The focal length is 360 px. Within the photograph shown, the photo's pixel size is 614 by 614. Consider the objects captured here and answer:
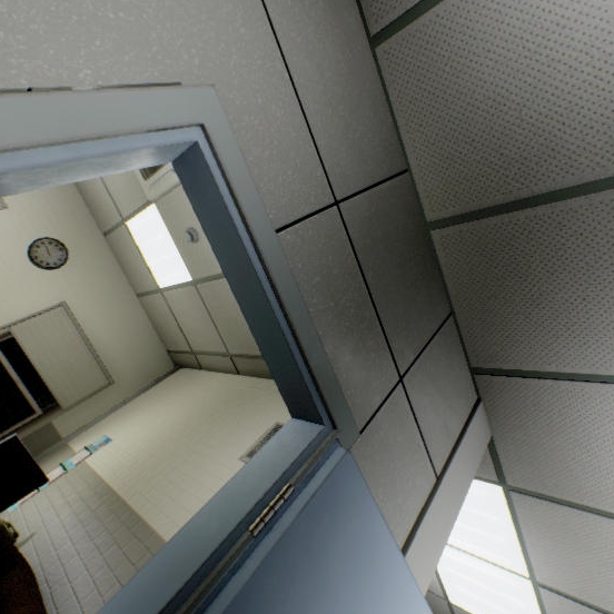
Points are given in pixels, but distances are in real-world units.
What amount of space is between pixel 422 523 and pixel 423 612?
357mm

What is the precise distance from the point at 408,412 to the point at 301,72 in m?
1.64

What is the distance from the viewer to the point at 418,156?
6.16 ft

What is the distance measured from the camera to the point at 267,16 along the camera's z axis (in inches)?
52.5

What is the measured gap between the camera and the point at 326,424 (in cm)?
140

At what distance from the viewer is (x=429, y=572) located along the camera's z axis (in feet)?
5.89

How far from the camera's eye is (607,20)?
3.94ft

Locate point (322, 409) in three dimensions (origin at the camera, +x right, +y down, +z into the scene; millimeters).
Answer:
(61, 394, 1392)

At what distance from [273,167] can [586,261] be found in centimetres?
150

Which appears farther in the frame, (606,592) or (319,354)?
(606,592)

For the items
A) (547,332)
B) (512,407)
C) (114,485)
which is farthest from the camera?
(114,485)

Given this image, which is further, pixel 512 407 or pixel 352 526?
pixel 512 407

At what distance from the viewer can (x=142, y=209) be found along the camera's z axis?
4275 millimetres

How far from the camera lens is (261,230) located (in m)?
1.22

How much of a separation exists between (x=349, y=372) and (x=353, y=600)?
774 mm

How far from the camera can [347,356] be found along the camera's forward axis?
60.0 inches

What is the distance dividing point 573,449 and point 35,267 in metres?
6.09

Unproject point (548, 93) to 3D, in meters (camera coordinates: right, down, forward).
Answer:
(1.02, -0.90, 1.40)

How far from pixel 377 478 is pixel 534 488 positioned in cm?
156

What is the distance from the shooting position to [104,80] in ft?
3.09

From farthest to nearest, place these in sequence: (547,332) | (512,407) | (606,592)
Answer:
(606,592), (512,407), (547,332)

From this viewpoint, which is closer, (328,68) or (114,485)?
(328,68)

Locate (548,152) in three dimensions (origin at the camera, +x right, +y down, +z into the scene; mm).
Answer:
(1078, -687, 1498)
